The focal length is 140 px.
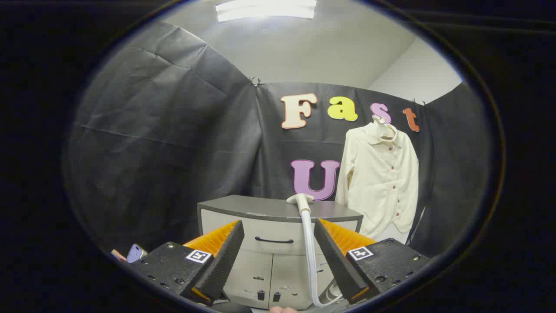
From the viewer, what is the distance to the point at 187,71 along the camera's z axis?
1.282 feet

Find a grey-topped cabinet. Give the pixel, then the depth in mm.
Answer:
(243, 204), 480 mm

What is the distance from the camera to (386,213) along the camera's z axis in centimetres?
44.2

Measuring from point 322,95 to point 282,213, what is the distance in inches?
40.84

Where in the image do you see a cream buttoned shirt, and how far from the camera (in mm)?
[382,178], 487 mm

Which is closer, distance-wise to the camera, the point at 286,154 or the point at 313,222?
the point at 313,222

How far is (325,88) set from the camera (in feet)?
3.288

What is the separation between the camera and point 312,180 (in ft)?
2.933

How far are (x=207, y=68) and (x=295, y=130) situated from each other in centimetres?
71.7

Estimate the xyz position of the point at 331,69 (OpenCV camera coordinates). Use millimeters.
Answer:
(872, -1835, 1833)

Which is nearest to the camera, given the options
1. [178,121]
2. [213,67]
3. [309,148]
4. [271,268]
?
[271,268]

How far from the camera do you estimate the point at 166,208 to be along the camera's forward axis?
0.377 m

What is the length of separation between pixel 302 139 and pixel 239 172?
474 millimetres

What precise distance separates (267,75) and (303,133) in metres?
1.930

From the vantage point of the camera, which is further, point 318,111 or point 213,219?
point 318,111

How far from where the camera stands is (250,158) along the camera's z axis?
2.678ft

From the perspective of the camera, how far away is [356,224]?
1.106ft

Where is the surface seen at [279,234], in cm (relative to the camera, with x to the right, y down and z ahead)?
(-0.3, 23.3, 35.3)

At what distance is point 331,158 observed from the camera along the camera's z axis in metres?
0.886
